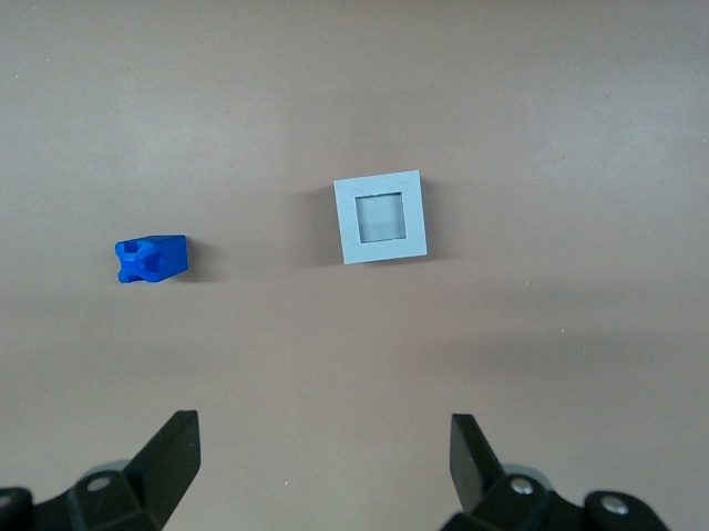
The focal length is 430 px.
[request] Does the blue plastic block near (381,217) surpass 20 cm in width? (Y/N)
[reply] N
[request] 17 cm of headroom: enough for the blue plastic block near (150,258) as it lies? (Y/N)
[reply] Y
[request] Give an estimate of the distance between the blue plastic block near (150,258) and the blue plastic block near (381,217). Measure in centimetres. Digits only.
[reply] 25.6
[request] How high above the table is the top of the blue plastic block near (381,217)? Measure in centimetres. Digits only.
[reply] 8.2
